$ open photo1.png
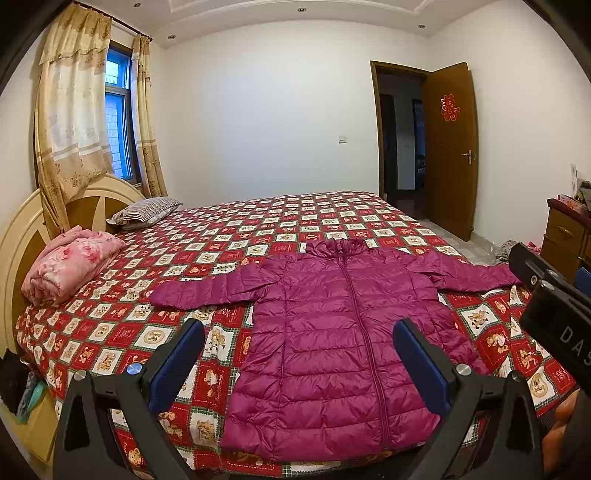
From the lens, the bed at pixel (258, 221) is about 1.15 meters away.
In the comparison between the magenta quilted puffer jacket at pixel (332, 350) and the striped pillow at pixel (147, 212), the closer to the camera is the magenta quilted puffer jacket.
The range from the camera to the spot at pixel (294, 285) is 0.56 meters.
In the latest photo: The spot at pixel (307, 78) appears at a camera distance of 1.99 meters.
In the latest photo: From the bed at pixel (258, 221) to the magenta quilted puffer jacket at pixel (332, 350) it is 0.89 meters.
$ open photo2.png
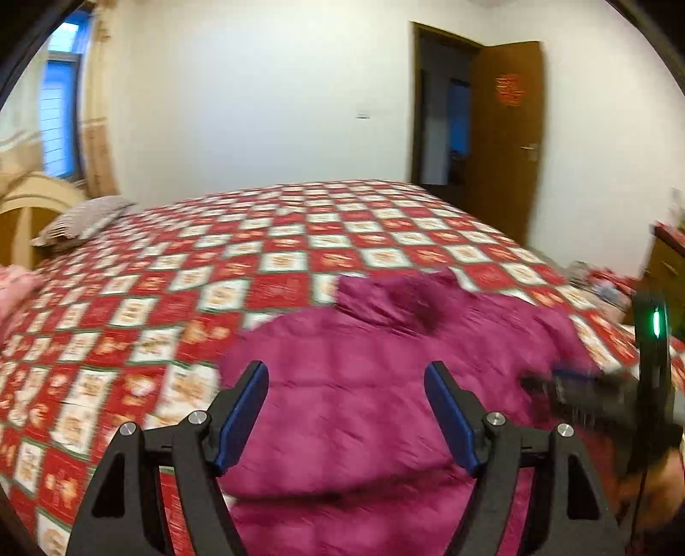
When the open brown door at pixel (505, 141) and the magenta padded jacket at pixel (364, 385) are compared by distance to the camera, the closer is the magenta padded jacket.
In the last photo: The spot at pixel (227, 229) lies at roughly 0.67 meters from the camera.
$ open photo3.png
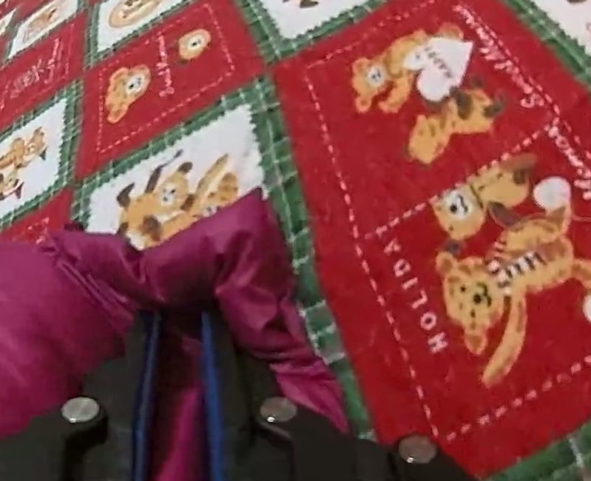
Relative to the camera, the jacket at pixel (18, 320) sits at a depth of 0.10 meters.
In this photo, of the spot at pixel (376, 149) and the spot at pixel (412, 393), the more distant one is the spot at pixel (376, 149).
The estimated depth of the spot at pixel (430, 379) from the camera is 0.10 meters.
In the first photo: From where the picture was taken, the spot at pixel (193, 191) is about 2.42 meters away.
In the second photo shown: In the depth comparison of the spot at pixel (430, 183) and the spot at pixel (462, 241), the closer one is the spot at pixel (462, 241).
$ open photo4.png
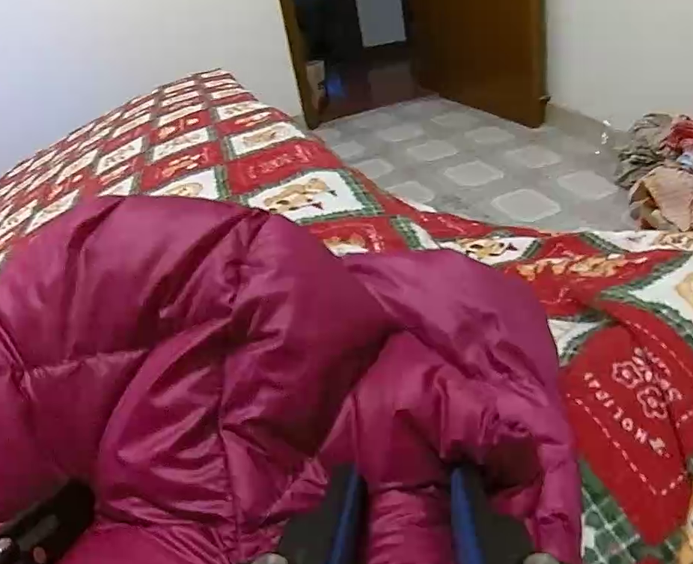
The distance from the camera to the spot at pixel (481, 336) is 0.13 meters.
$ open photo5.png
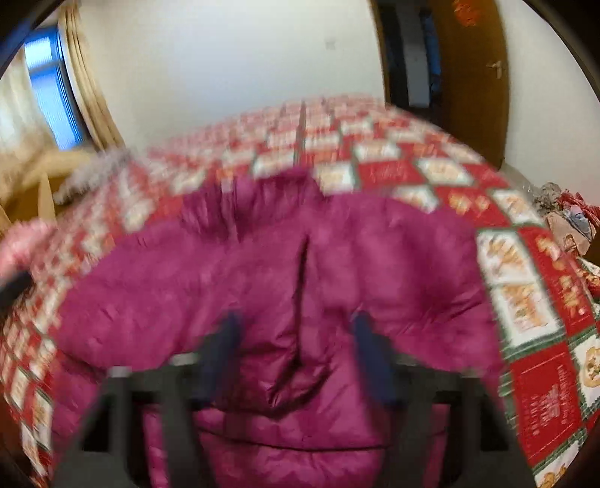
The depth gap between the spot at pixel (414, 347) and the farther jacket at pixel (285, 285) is 0.06 meters.
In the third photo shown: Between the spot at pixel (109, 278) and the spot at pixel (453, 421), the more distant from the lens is the spot at pixel (109, 278).
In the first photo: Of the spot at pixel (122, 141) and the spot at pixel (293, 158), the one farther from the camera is the spot at pixel (293, 158).
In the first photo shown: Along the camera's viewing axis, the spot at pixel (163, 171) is 2.20 meters out.
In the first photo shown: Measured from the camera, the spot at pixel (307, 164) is 2.42 meters away.
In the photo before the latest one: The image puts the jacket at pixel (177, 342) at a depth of 0.12 meters.
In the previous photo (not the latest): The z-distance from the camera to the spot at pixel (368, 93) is 2.86 meters.
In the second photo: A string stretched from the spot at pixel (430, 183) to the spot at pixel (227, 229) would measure 4.09 meters.
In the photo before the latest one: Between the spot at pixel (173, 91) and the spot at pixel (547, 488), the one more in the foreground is the spot at pixel (547, 488).
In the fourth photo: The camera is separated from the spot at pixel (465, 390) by 0.11 meters.
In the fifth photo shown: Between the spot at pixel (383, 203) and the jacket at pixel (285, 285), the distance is 0.14 meters.
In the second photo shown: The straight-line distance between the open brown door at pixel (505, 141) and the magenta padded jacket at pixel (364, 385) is 2.58 meters.
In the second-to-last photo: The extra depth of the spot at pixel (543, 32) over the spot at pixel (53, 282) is 1.60 meters.
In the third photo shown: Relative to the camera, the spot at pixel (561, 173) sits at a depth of 0.11 meters.
